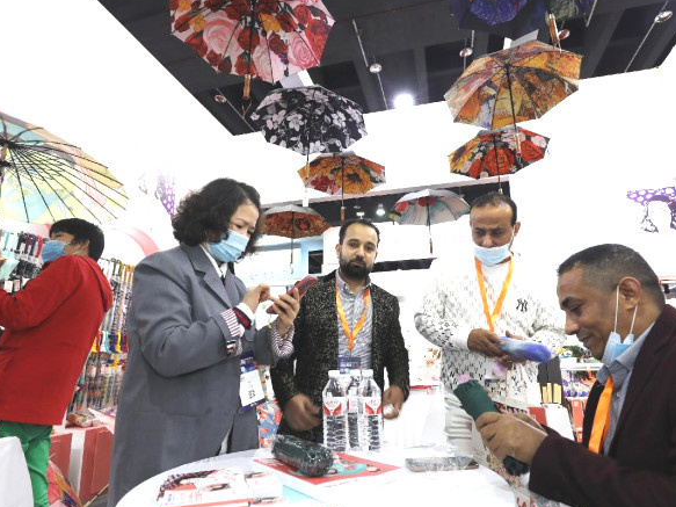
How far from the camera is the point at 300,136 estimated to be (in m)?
5.09

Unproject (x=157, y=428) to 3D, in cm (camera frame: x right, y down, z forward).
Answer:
(-59, 57, 145)

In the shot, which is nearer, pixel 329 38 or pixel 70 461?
pixel 70 461

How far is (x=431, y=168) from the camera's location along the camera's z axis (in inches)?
297

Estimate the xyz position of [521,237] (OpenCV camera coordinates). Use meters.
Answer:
(2.71, -0.24, 6.82)

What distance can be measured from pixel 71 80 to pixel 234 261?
3.63m

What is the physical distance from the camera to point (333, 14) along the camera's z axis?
566 cm

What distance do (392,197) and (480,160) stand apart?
315cm

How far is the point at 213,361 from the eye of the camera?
149 cm

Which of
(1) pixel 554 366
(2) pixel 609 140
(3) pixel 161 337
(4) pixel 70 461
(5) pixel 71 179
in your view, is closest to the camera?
(3) pixel 161 337

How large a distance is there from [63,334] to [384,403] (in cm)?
168

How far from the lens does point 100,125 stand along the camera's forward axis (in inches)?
186

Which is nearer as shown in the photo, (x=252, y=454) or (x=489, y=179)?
(x=252, y=454)

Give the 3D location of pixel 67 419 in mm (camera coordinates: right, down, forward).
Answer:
(-2298, 1409, 3771)

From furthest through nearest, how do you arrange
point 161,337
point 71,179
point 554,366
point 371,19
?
point 371,19, point 554,366, point 71,179, point 161,337

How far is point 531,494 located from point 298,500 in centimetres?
62

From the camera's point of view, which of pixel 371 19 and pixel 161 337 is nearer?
pixel 161 337

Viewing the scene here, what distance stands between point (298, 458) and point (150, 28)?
6080 mm

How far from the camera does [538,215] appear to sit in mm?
6826

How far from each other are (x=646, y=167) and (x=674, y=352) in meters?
6.83

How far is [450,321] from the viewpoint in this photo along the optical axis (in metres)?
2.36

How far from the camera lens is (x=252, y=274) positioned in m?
9.68

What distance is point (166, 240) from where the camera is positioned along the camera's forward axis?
19.6ft
